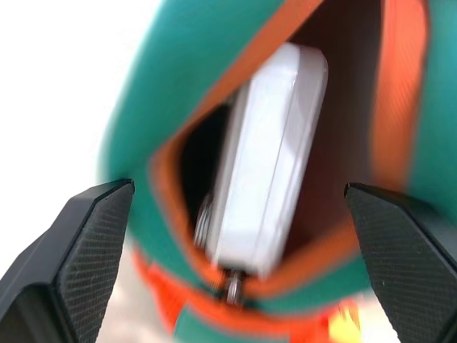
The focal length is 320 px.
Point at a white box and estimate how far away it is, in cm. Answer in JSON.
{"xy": [270, 162], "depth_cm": 9.6}
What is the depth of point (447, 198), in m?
0.075
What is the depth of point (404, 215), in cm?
7.3
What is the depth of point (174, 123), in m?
0.089
